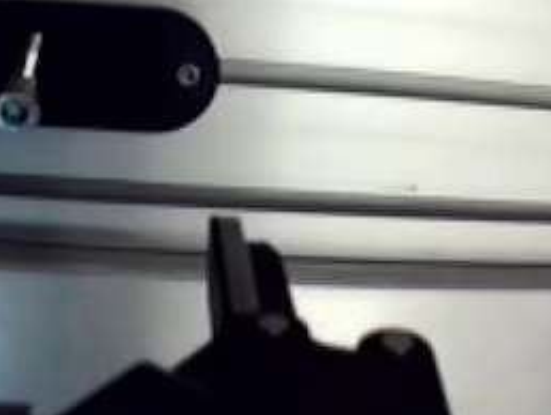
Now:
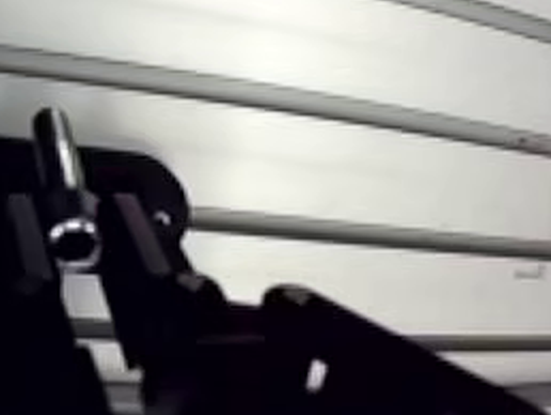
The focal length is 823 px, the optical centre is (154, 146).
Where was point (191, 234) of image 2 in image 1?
[225, 87]
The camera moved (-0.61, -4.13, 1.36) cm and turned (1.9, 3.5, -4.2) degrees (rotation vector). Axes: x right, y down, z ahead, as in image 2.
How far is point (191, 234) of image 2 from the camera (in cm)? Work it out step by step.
Match in image 1: (225, 87)
Lens distortion: small
Without the rotation = (225, 87) rotated by (-1.9, -3.5, 4.2) degrees = (178, 118)
Shift in y = 118 − 234 = -116 px
Pixels from centre = 118 − 146 = -28 px
Depth = (focal length × move down − pixels from centre × move ahead) ÷ shift = (823 × (-4.13) − (-28) × 1.36) ÷ (-116) = (-3398.99 − (-38.08)) ÷ (-116) = -3360.91 ÷ (-116) = 29.0 cm
